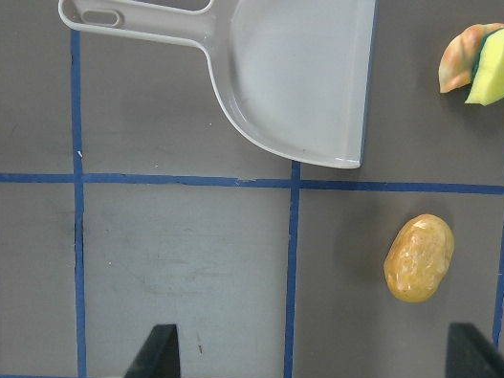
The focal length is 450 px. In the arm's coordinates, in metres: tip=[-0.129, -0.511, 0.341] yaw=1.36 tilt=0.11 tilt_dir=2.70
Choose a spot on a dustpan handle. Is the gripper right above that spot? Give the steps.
Dustpan handle: pixel (124, 18)
Spot straight below the gripper: (290, 233)
Gap right in the picture ~ -0.149 m
Gap up in the picture ~ 0.207 m
Picture right, in the arm's axes = (cos(yaw), sin(yaw)) = (cos(1.36), sin(1.36)) = (0.209, 0.978)
Picture up, in the arm's axes = (-sin(yaw), cos(yaw)) = (-0.978, 0.209)
Move = gap right * picture right + gap up * picture up = -0.149 * (0.209, 0.978) + 0.207 * (-0.978, 0.209) = (-0.234, -0.102) m
Goal = tip + move = (-0.129, -0.511) + (-0.234, -0.102) = (-0.363, -0.613) m
Length of the move = sqrt((-0.234)**2 + (-0.102)**2) = 0.255 m
Lined up (within 0.02 m)? 0.255 >= 0.02, so no
